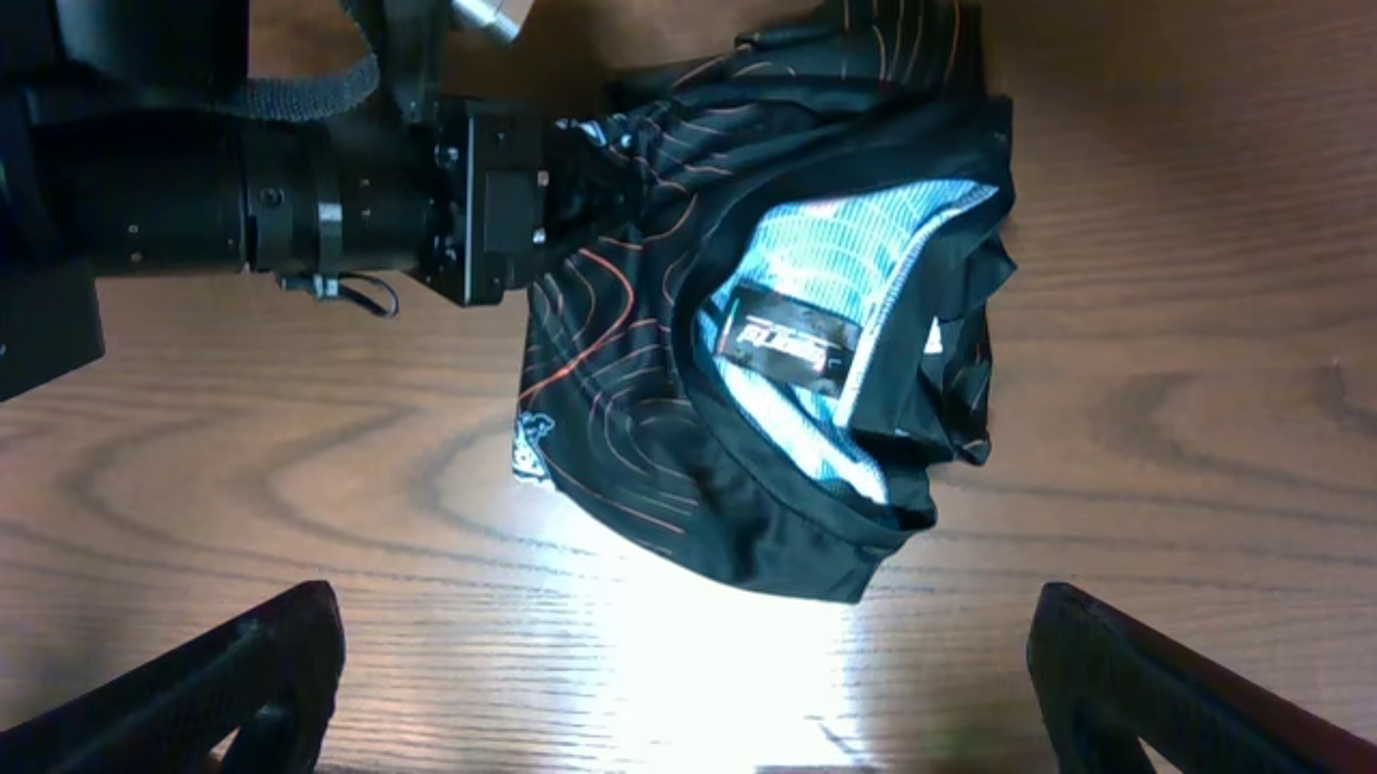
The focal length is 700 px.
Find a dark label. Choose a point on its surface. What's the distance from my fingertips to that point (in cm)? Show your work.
Where the fingertips would meet: pixel (680, 640), depth ≈ 9.5 cm
Dark label: pixel (786, 340), depth ≈ 28.5 cm
Ahead = object depth − fingertip depth = 28.5 − 9.5 = 19.0 cm
Right of the fingertips ≈ 4.3 cm
Down from the fingertips ≈ -5.2 cm
Straight-line distance = √(ahead² + right² + down²) = √(19.0² + 4.3² + (-5.2)²) = 20.2 cm
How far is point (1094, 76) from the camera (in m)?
0.288
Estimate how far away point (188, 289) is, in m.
0.365
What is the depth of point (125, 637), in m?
0.396
